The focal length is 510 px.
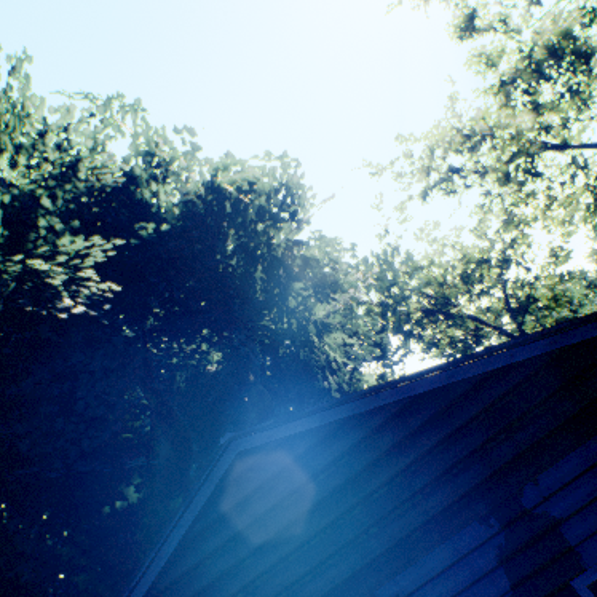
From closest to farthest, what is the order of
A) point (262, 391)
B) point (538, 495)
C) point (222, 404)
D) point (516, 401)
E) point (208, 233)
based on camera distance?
point (538, 495) → point (516, 401) → point (208, 233) → point (262, 391) → point (222, 404)

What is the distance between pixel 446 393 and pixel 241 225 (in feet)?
48.8

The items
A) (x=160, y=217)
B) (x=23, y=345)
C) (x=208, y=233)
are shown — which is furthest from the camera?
(x=208, y=233)

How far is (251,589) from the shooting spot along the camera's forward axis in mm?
5581

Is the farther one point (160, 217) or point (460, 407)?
point (160, 217)

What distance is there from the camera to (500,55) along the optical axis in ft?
89.5

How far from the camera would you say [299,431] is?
5477 millimetres

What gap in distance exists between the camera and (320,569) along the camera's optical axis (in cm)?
543

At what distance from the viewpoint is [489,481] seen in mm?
5213

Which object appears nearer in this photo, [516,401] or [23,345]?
[516,401]

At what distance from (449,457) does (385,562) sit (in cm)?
134

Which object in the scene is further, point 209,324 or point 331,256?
point 331,256

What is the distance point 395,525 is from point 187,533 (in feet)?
7.74

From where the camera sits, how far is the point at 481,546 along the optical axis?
503 cm

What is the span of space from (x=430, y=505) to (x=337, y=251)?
16594 mm

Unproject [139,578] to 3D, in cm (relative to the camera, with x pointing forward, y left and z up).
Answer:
(544, 180, -318)

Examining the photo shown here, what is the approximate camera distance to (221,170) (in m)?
19.5

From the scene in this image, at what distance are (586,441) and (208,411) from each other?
2073cm

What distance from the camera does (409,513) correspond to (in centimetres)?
534

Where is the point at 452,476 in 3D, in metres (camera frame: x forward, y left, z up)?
(5.34, -1.66, -1.94)

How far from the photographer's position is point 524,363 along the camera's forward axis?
5489 mm

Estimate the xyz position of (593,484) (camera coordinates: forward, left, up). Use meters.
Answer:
(4.93, -2.94, -1.87)

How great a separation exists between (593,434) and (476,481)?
1243 millimetres
